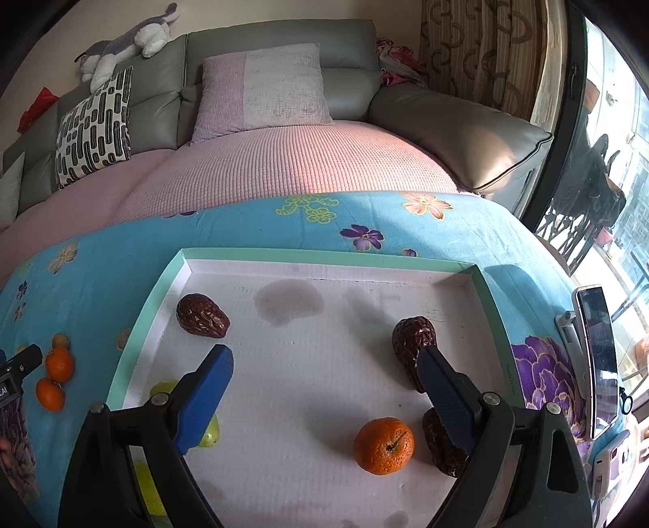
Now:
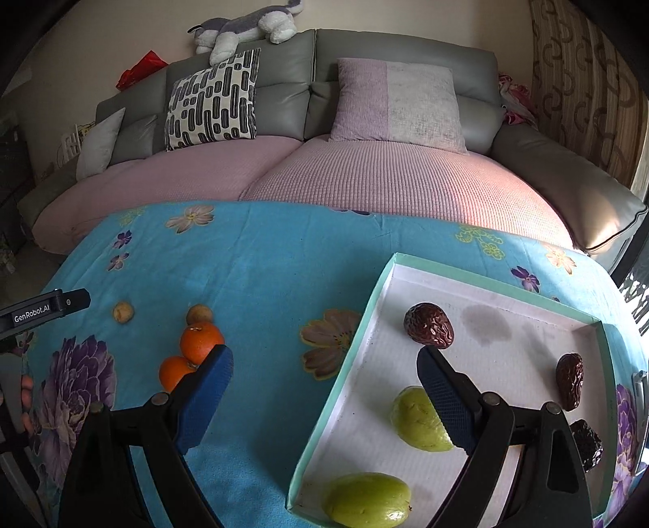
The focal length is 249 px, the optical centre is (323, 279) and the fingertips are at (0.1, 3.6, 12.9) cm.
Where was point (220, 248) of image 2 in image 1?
[76, 280]
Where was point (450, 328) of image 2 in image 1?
[219, 316]
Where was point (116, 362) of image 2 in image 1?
[24, 394]
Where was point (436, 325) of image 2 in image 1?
[196, 317]
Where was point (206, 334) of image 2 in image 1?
[56, 356]
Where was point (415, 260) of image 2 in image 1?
[202, 251]
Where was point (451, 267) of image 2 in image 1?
[241, 249]
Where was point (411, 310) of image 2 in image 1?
[178, 305]
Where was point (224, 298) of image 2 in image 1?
[76, 323]
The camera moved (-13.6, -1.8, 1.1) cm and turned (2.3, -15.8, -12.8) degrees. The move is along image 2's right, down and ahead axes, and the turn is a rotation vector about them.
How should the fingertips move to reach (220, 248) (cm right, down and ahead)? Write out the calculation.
Match in image 1: (76, 280)
Lens distortion: too large to triangulate
Estimated depth ≈ 29.3 cm
Right of the camera ≈ -13.0 cm
Down from the camera ≈ -3.8 cm
Offset = (right, down, depth) − fingertips = (-13.0, -3.8, 29.3) − (0.1, 3.6, 12.9) = (-13.1, -7.4, 16.4) cm
Between the fingers? no
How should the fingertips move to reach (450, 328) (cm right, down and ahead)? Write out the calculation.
Match in image 1: (219, 316)
Lens distortion: too large to triangulate
Estimated depth ≈ 17.6 cm
Right of the camera ≈ 10.0 cm
Down from the camera ≈ 3.9 cm
Offset = (right, down, depth) − fingertips = (10.0, 3.9, 17.6) − (0.1, 3.6, 12.9) = (9.9, 0.3, 4.7) cm
Between the fingers? no
